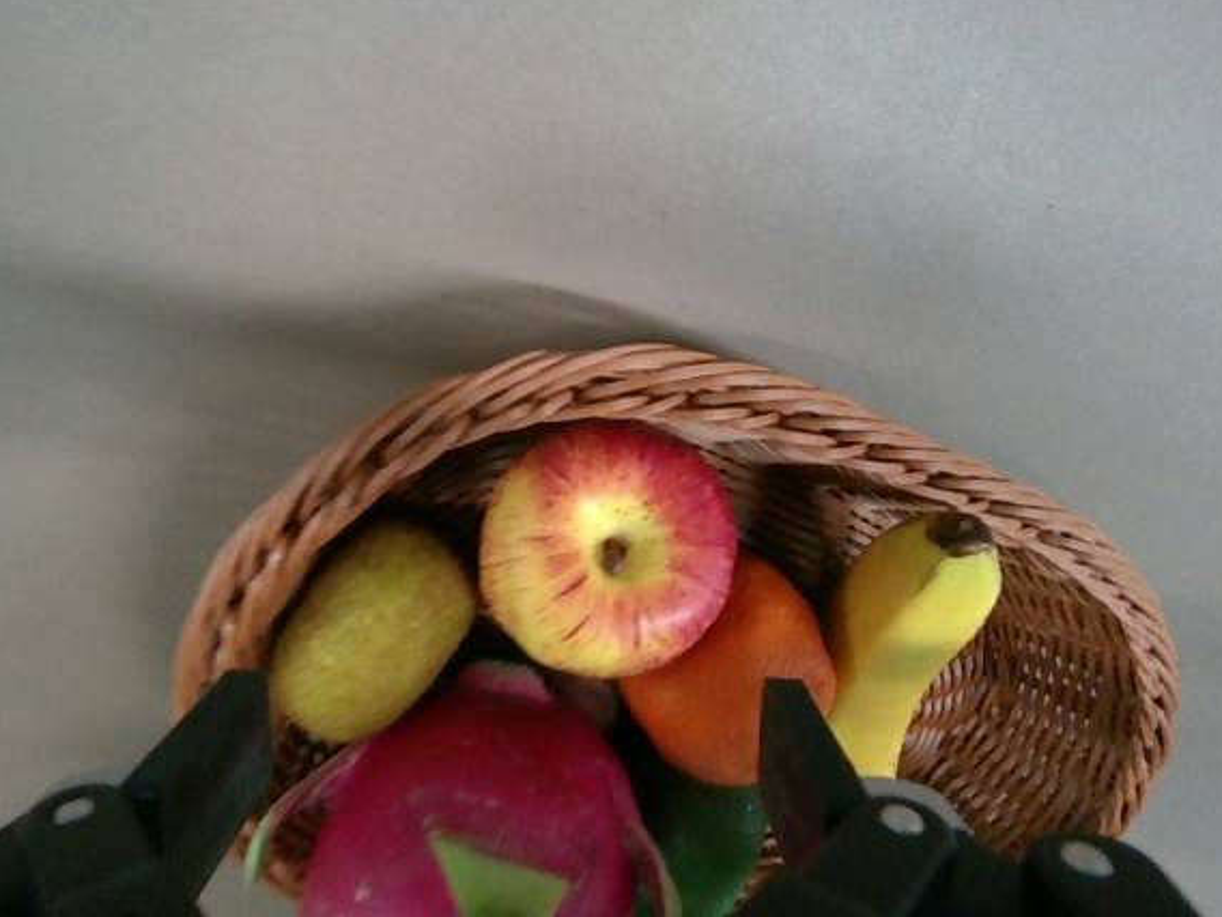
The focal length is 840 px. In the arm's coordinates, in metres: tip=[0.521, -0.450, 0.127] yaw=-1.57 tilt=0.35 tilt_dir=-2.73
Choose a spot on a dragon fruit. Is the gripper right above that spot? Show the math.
Dragon fruit: at (489, 799)
Where the gripper would land: (496, 569)
Offset right in the image: about -0.007 m
Offset up in the image: about -0.060 m
Image right, in the arm's axes = (cos(yaw), sin(yaw)) = (cos(-1.57), sin(-1.57)) = (0.001, -1.000)
Image up, in the arm's axes = (-sin(yaw), cos(yaw)) = (1.000, 0.001)
Move = offset right * image right + offset up * image up = -0.007 * (0.001, -1.000) + (-0.060) * (1.000, 0.001) = (-0.060, 0.007) m
Goal = tip + move = (0.521, -0.450) + (-0.060, 0.007) = (0.461, -0.443) m
Length of the move = sqrt((-0.060)^2 + 0.007^2) = 0.060 m
Lined up (within 0.02 m)? 0.060 >= 0.02, so no
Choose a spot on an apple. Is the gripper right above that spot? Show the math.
Apple: at (609, 549)
Where the gripper would land: (496, 569)
Offset right in the image: about 0.029 m
Offset up in the image: about 0.004 m
Image right, in the arm's axes = (cos(yaw), sin(yaw)) = (cos(-1.57), sin(-1.57)) = (0.001, -1.000)
Image up, in the arm's axes = (-sin(yaw), cos(yaw)) = (1.000, 0.001)
Move = offset right * image right + offset up * image up = 0.029 * (0.001, -1.000) + 0.004 * (1.000, 0.001) = (0.004, -0.029) m
Goal = tip + move = (0.521, -0.450) + (0.004, -0.029) = (0.525, -0.479) m
Length of the move = sqrt(0.004^2 + (-0.029)^2) = 0.029 m
Lined up (within 0.02 m)? 0.029 >= 0.02, so no
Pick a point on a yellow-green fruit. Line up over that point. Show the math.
Yellow-green fruit: at (368, 629)
Where the gripper would land: (496, 569)
Offset right in the image: about -0.035 m
Offset up in the image: about -0.020 m
Image right, in the arm's axes = (cos(yaw), sin(yaw)) = (cos(-1.57), sin(-1.57)) = (0.001, -1.000)
Image up, in the arm's axes = (-sin(yaw), cos(yaw)) = (1.000, 0.001)
Move = offset right * image right + offset up * image up = -0.035 * (0.001, -1.000) + (-0.020) * (1.000, 0.001) = (-0.020, 0.035) m
Goal = tip + move = (0.521, -0.450) + (-0.020, 0.035) = (0.501, -0.415) m
Length of the move = sqrt((-0.020)^2 + 0.035^2) = 0.040 m
Lined up before the move (within 0.02 m)? 0.040 >= 0.02, so no
